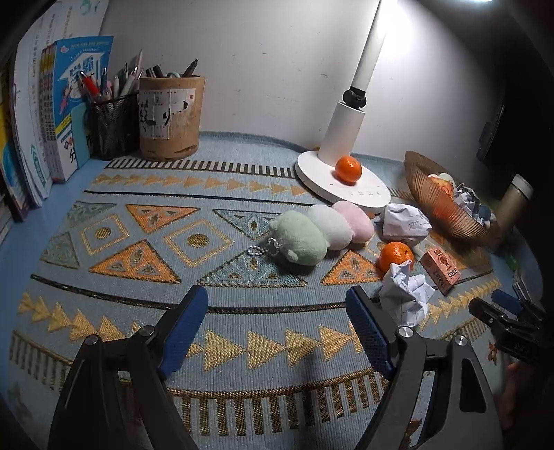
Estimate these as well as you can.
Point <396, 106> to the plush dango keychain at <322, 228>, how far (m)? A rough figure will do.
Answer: Roughly 0.34 meters in a straight line.
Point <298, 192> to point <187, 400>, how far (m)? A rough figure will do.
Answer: Roughly 0.25 meters in a straight line.
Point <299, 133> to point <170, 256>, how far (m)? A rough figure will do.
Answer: Roughly 0.30 meters in a straight line.
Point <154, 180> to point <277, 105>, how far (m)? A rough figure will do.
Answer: Roughly 0.23 meters in a straight line.
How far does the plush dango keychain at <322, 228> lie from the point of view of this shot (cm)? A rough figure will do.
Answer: About 19 centimeters.
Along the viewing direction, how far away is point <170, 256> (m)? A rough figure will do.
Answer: 0.16 meters from the camera.
